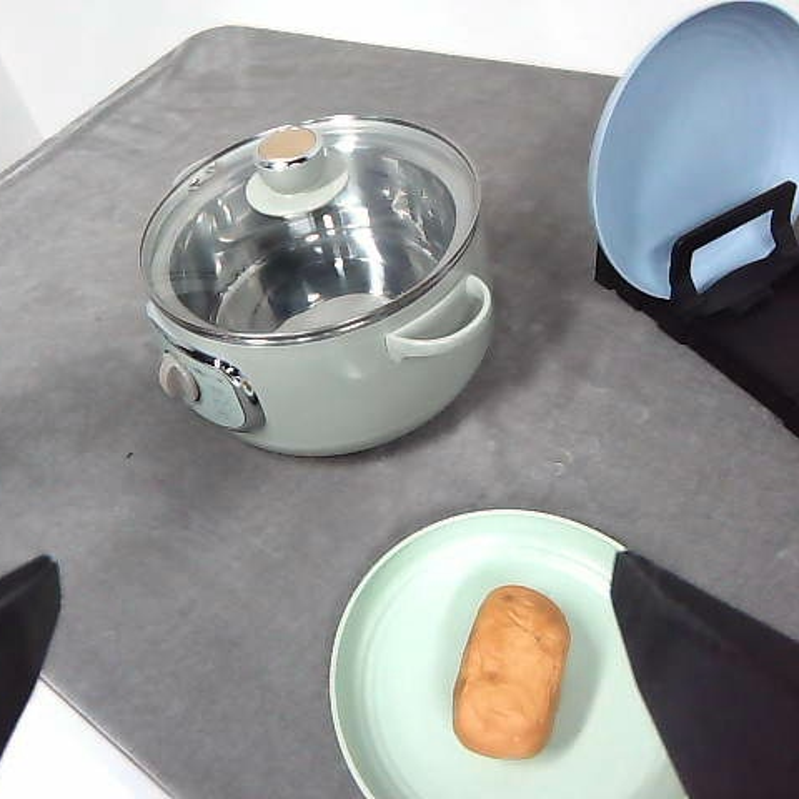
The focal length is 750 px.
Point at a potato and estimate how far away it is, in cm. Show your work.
Pixel: (511, 669)
Opposite edges: (491, 756), (532, 590)
Size in pixels = √((532 − 491)² + (756 − 590)²) = 171 px
True size ≈ 8.7 cm
Distance = focal length × true size / size in pixels = 750 × 8.7 / 171 = 38.2 cm
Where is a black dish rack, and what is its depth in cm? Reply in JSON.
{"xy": [774, 323], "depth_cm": 54.2}
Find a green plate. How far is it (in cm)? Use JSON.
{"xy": [411, 611], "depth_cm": 45.6}
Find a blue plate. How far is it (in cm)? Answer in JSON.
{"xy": [714, 117], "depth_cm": 53.3}
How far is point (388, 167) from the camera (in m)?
0.569
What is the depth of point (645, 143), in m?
0.521
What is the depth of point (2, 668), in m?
0.095
